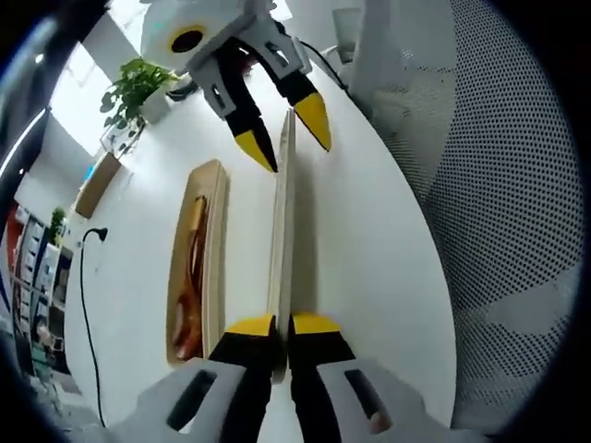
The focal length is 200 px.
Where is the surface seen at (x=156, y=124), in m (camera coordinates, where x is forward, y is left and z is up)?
(0.635, 0.583, 0.438)

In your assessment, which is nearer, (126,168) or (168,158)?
(168,158)

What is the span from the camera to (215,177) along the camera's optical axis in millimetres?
229

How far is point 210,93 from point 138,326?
290 mm

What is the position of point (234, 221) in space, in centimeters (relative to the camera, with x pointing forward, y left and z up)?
(19.6, 5.6, 0.1)

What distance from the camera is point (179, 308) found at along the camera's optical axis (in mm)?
142

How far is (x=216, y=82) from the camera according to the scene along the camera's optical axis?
0.428ft

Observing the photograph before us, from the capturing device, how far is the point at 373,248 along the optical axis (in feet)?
0.458

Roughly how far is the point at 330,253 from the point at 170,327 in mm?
158

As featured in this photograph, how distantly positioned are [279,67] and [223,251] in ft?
0.556

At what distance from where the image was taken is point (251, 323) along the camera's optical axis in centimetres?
8.6

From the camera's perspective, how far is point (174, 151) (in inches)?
14.03

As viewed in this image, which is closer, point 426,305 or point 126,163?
point 426,305

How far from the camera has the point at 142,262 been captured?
22.4 cm

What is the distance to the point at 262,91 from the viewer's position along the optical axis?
0.349m

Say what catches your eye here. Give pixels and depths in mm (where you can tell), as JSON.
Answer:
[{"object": "white table", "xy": [369, 239], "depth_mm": 144}, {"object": "potted plant", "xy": [133, 89]}]

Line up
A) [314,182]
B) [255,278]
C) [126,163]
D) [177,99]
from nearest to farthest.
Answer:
[255,278] → [314,182] → [126,163] → [177,99]

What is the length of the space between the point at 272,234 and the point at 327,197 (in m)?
0.060
